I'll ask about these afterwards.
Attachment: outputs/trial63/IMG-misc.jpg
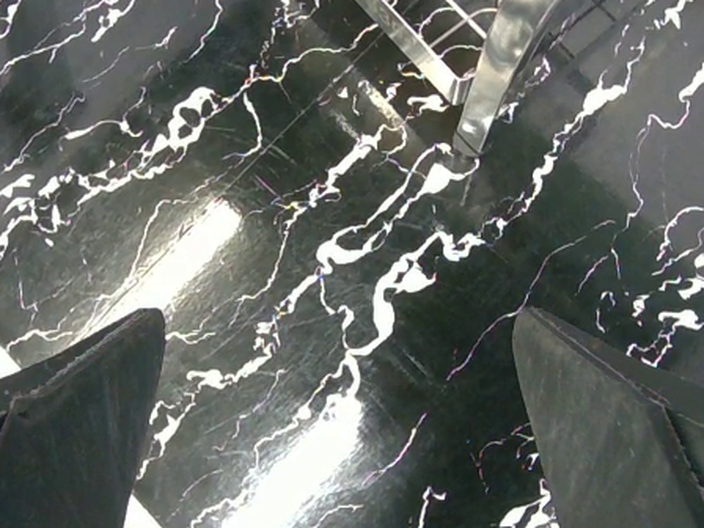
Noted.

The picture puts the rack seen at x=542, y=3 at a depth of 21.4 centimetres.
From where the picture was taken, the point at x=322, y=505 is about 34.3 centimetres away.
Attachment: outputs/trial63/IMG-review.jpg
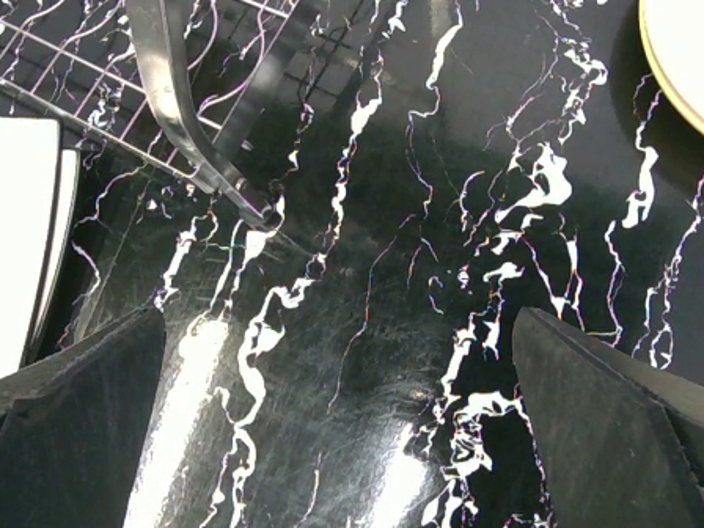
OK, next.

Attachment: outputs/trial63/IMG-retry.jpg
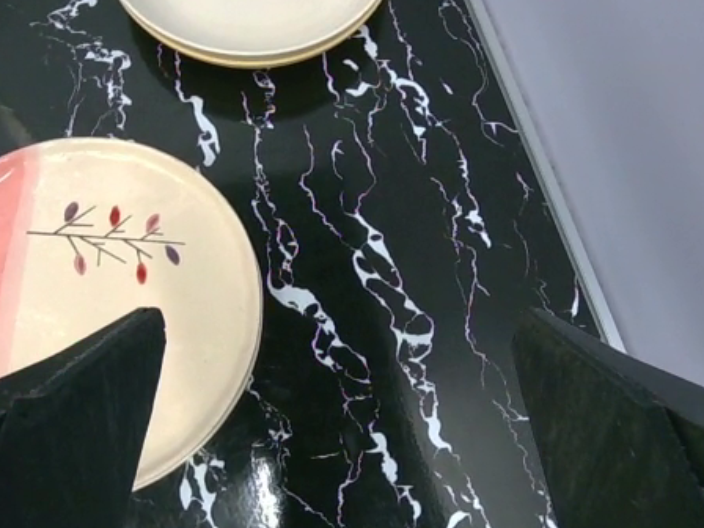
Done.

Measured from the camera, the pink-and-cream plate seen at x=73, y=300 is 36.2 centimetres away.
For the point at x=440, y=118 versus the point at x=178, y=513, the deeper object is the point at x=440, y=118.
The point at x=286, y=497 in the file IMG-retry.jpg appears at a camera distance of 35.2 centimetres.
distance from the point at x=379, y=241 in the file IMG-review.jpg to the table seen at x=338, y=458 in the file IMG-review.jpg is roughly 13.2 centimetres
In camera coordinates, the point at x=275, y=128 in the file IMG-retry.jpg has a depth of 40.9 centimetres.
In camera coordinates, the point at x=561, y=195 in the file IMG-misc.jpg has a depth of 36.0 centimetres.
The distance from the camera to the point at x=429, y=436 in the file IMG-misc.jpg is 34.5 centimetres.
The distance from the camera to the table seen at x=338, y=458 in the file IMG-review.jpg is 36.5 centimetres.
